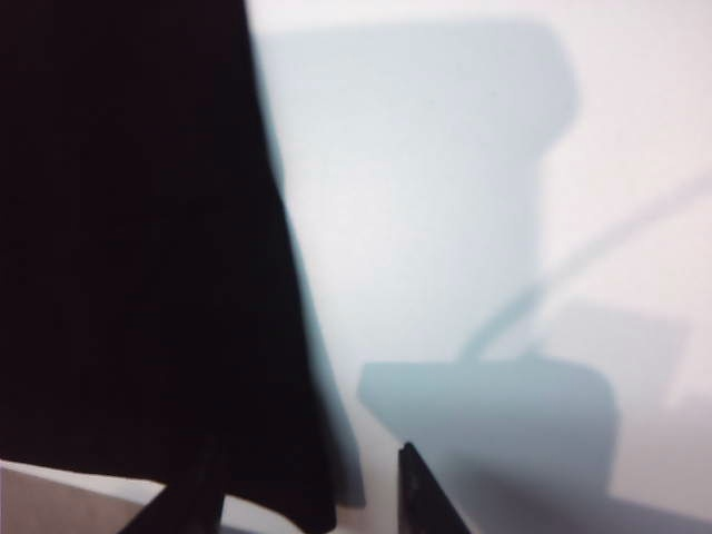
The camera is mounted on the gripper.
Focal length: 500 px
[request] how far away is the spot at pixel (579, 378) from the camera in this shot
Reply in plain English.
[reply] Close to 109 mm.
[request] how far away is the spot at pixel (330, 373) from the camera in this shot
Reply in plain English.
[reply] Close to 135 mm.
[request] how far away is the spot at pixel (436, 475) from the camera in this shot
Reply in plain English.
[reply] Close to 86 mm.
[request] how far away is the spot at pixel (602, 299) from the camera in this shot
Reply in plain English.
[reply] Close to 104 mm.
[request] how far away is the spot at pixel (435, 290) from the camera in this shot
Reply in plain English.
[reply] Close to 119 mm.
[request] how far away is the spot at pixel (50, 381) from the camera in this shot
Reply in plain English.
[reply] Close to 176 mm.
